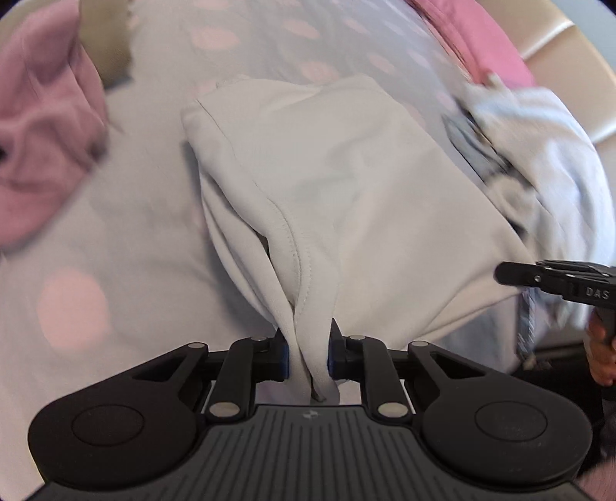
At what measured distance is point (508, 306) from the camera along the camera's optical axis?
1.352 feet

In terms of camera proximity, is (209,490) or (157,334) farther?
(157,334)

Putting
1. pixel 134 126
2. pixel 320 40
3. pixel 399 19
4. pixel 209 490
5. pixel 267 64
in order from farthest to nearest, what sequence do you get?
pixel 399 19 → pixel 320 40 → pixel 267 64 → pixel 134 126 → pixel 209 490

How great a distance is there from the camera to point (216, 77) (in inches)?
11.43

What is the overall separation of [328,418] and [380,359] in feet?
0.110

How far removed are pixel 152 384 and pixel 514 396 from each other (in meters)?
0.098

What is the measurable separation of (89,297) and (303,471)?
0.230 meters

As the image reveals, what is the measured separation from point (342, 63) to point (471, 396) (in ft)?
1.646

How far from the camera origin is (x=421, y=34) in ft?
2.119

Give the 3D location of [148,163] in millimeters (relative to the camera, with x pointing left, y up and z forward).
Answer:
(152, 90, 230)

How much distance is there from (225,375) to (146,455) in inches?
1.40

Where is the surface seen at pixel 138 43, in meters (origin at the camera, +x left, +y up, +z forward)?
(0.236, 0.297, 0.258)

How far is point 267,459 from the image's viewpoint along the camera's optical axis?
1.84 inches

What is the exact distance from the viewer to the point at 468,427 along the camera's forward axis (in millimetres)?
50

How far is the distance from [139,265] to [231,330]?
0.311 ft

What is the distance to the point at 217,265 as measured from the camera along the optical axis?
23.4cm

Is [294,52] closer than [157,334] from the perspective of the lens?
No

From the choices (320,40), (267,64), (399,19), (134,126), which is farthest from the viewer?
(399,19)

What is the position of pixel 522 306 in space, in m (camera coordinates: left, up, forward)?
(-0.394, -0.086, 0.427)

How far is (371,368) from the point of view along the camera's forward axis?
82mm

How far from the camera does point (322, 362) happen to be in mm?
116

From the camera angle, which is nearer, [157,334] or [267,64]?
[157,334]

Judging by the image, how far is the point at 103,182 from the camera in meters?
0.207
